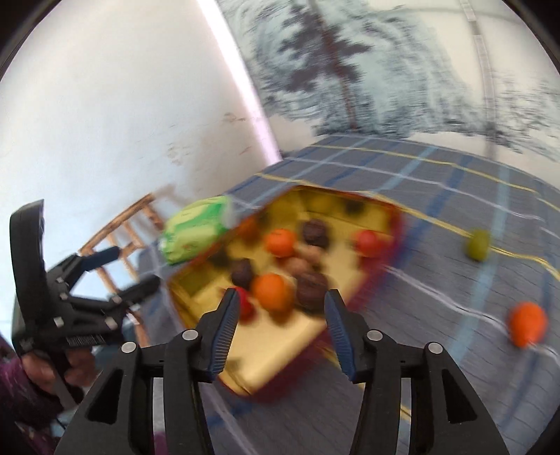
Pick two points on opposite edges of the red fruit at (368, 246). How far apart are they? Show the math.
True size ≈ 3.0 cm
Opposite edges: (368, 229), (368, 257)
Apparent size = 257 - 229 = 28 px
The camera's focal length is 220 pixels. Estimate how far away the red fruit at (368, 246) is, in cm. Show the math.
Depth = focal length * true size / apparent size = 220 * 3.0 / 28 = 23.6 cm
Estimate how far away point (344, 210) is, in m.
0.284
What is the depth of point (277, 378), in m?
0.126
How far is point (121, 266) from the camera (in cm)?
79.8
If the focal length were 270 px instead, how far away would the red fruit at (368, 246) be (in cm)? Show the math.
Depth = focal length * true size / apparent size = 270 * 3.0 / 28 = 28.9 cm
